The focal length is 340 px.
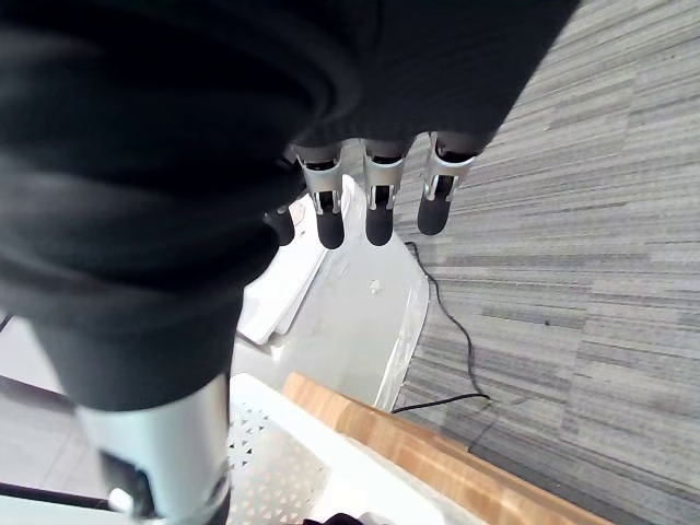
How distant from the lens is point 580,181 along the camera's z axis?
1.00 m

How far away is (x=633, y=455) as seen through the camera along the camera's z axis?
682 millimetres

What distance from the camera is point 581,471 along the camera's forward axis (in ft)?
2.39

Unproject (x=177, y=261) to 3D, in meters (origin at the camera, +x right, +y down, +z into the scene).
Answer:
(-0.028, -0.003, 0.063)

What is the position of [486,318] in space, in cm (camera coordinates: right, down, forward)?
(45.2, 11.7, 102.4)

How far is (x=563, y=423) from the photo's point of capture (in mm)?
785

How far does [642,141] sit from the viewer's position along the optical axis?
0.92m

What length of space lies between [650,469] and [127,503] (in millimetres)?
918

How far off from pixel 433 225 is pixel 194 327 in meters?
0.14

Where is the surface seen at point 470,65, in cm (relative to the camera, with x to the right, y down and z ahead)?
(2.5, -4.0, 6.4)

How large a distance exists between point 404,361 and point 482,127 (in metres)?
1.01

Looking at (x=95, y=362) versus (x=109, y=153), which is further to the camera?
(x=95, y=362)

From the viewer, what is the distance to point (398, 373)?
1.02 metres

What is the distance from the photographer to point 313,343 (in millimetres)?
768

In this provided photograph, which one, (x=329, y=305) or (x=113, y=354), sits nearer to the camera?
(x=113, y=354)

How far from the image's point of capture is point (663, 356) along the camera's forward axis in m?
0.71

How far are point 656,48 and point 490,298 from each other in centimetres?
86.8

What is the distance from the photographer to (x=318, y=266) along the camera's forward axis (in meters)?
0.77

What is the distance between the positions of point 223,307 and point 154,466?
0.06 m

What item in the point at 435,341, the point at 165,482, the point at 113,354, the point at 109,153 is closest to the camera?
the point at 109,153

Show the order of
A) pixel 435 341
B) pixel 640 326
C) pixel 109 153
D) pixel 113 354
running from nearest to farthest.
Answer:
pixel 109 153
pixel 113 354
pixel 640 326
pixel 435 341

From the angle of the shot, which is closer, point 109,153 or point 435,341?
point 109,153

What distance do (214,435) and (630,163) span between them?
1210mm
